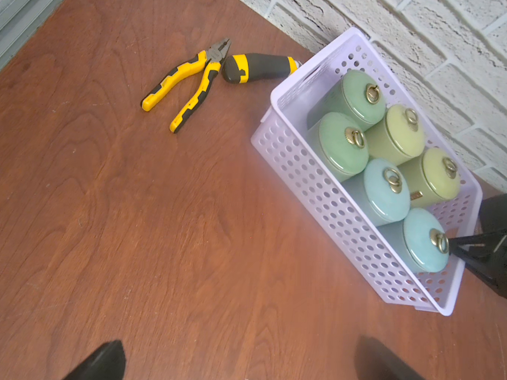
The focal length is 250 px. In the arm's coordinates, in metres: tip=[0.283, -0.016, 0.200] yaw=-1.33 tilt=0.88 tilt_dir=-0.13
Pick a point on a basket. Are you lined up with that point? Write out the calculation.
Basket: pixel (427, 291)
Where the gripper would land if lowered vertically: (168, 313)
Error right in the image ≈ 0.312 m
Error up in the image ≈ 0.021 m
Image right, in the arm's axes = (cos(yaw), sin(yaw)) = (cos(-1.33), sin(-1.33)) = (0.238, -0.971)
Image up, in the arm's axes = (-sin(yaw), cos(yaw)) = (0.971, 0.238)
Move = error right × image right + error up × image up = 0.312 × (0.238, -0.971) + 0.021 × (0.971, 0.238) = (0.095, -0.298) m
New position = tip + move = (0.283, -0.016) + (0.095, -0.298) = (0.378, -0.314) m
Length of the move = √(0.095² + (-0.298)²) = 0.313 m
Lined up (within 0.02 m)? 0.313 ≥ 0.02, so no
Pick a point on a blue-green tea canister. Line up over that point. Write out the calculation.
Blue-green tea canister: pixel (417, 239)
Where the gripper would land if lowered vertically: (168, 313)
Error right in the image ≈ 0.297 m
Error up in the image ≈ 0.082 m
Image right, in the arm's axes = (cos(yaw), sin(yaw)) = (cos(-1.33), sin(-1.33)) = (0.238, -0.971)
Image up, in the arm's axes = (-sin(yaw), cos(yaw)) = (0.971, 0.238)
Move = error right × image right + error up × image up = 0.297 × (0.238, -0.971) + 0.082 × (0.971, 0.238) = (0.150, -0.269) m
New position = tip + move = (0.283, -0.016) + (0.150, -0.269) = (0.433, -0.285) m
Length of the move = √(0.150² + (-0.269)²) = 0.308 m
Lined up to begin with (within 0.02 m)? 0.308 ≥ 0.02, so no
